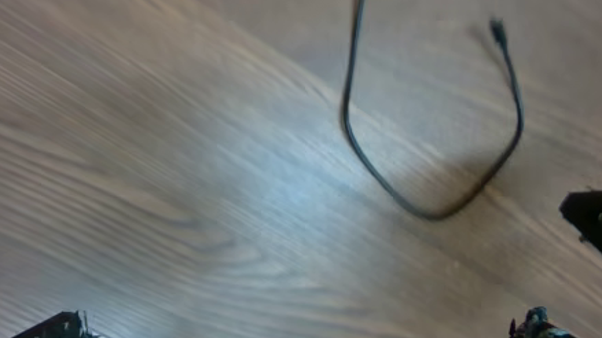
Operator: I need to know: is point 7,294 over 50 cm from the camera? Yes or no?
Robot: No
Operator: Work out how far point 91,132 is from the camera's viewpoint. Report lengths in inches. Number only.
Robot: 14.4
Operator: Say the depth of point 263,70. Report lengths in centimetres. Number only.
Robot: 39.3
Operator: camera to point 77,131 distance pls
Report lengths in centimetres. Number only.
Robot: 36.2
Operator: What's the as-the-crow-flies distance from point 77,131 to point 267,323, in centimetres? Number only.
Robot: 22.8
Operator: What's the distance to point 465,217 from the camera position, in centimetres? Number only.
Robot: 43.5
